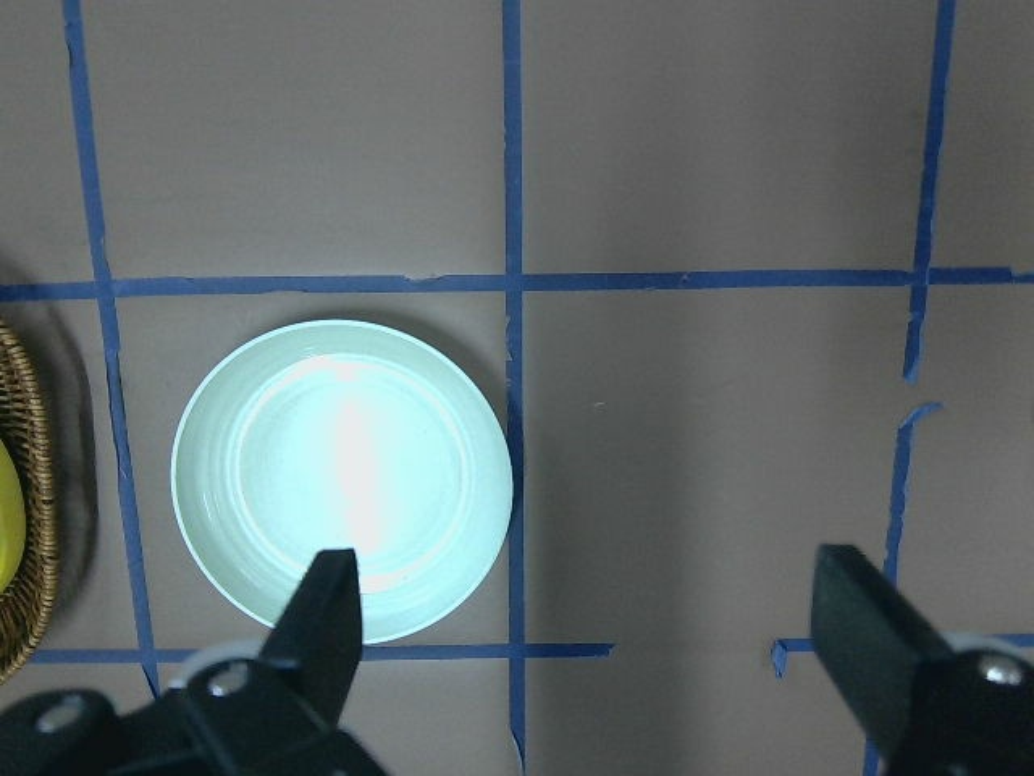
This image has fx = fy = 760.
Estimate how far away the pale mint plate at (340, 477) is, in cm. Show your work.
Real size ≈ 19.8 cm
Opposite edges: (173, 447), (510, 509)
Apparent size = √((510 - 173)² + (509 - 447)²) = 343 px
Distance from the camera = focal length × real size / apparent size = 760 × 19.8 / 343 = 43.9 cm
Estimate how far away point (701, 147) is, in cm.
42.9
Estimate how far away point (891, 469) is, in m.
0.47
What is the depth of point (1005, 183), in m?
0.44
